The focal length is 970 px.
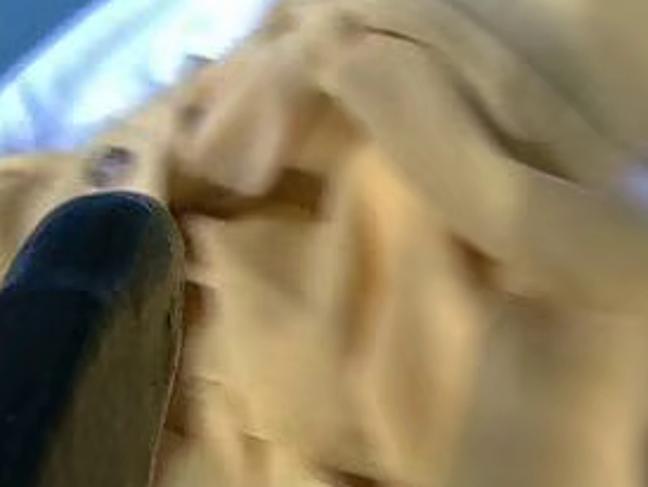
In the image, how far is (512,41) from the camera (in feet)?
0.615

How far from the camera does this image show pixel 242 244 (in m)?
0.184

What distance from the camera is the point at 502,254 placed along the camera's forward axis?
161mm

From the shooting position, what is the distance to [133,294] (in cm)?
8.5

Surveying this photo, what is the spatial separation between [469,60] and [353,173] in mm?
31

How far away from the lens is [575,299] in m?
0.158

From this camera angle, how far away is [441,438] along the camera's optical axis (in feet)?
0.499

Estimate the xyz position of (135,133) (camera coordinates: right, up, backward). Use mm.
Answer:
(-42, 25, -219)

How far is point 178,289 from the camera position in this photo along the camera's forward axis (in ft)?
0.345

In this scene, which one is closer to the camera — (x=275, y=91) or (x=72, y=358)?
(x=72, y=358)

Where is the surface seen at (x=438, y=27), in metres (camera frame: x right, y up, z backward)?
(0.022, 0.042, -0.181)

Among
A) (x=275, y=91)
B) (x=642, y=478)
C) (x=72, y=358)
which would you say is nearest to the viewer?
(x=72, y=358)

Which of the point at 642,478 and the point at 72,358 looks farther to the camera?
the point at 642,478

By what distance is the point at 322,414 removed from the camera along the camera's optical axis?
16.0cm

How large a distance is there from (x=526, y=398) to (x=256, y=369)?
46 millimetres

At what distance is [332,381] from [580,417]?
0.041 metres

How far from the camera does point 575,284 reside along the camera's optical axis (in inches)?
6.22

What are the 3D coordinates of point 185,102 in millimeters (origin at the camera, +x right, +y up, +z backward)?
(-30, 31, -212)

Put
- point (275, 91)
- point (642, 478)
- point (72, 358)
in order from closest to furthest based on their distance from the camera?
point (72, 358), point (642, 478), point (275, 91)

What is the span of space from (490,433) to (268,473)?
37 mm

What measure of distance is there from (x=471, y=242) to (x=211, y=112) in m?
0.067

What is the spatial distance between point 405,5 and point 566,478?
9.3 centimetres
